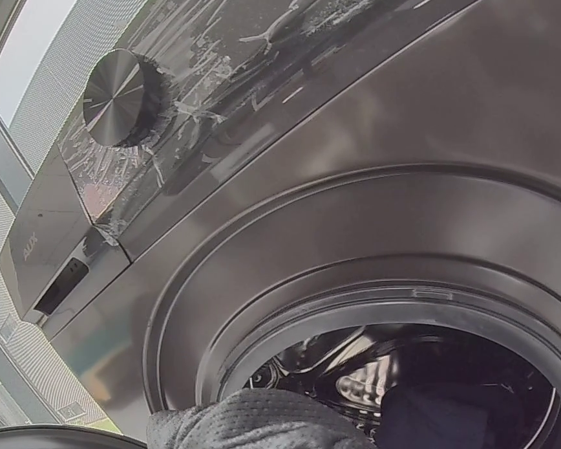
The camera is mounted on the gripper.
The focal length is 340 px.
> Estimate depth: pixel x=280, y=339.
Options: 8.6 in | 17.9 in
8.6 in
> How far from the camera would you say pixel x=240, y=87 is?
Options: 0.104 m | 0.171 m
0.171 m
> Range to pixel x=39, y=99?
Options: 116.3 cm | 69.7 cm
116.3 cm
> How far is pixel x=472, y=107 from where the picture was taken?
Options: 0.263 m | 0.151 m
0.151 m
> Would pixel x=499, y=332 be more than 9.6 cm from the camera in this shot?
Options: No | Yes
Yes
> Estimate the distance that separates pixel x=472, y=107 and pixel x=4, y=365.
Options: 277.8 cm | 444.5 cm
277.8 cm
